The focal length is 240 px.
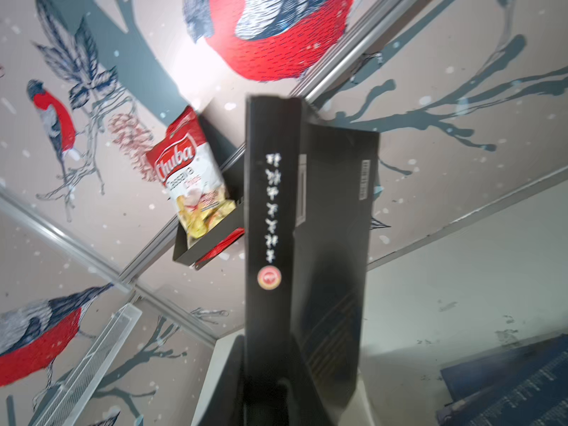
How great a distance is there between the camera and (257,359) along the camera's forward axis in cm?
6.7

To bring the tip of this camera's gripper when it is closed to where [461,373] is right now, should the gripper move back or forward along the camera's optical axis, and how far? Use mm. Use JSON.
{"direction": "forward", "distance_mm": 282}

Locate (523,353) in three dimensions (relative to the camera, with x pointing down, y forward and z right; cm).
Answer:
(17.4, 34.8, 31.7)

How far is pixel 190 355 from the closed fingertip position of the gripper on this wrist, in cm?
96.3

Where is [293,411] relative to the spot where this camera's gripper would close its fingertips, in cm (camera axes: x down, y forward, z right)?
(-0.5, -3.7, 0.9)

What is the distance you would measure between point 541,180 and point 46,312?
1.206m

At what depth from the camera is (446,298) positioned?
464mm

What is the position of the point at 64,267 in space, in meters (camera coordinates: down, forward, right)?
(0.159, 0.694, -0.691)

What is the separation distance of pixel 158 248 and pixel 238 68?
1.631 ft

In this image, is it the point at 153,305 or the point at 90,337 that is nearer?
the point at 90,337

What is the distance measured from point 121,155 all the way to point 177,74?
257 mm

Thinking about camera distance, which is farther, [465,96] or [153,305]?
[153,305]

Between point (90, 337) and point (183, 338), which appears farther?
point (183, 338)

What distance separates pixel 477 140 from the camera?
48.5 centimetres

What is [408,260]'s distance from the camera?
57.1 cm

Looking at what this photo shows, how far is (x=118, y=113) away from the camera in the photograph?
52.0 cm

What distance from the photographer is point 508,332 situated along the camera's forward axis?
0.378m

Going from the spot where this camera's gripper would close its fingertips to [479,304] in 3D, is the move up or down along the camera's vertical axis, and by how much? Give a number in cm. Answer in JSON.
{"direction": "down", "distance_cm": 9.1}

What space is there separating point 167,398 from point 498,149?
1.074m

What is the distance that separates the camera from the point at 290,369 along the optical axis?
0.068 metres

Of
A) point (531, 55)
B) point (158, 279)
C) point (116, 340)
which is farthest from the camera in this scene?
point (158, 279)

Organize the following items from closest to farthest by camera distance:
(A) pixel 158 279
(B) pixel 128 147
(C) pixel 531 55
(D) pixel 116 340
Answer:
(C) pixel 531 55, (B) pixel 128 147, (D) pixel 116 340, (A) pixel 158 279

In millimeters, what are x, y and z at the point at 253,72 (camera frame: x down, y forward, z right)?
(-253, 454, -60)

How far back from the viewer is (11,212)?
25.51 inches

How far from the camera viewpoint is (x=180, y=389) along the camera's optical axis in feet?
2.617

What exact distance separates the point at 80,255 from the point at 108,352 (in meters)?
0.311

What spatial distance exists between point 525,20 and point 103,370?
3.591ft
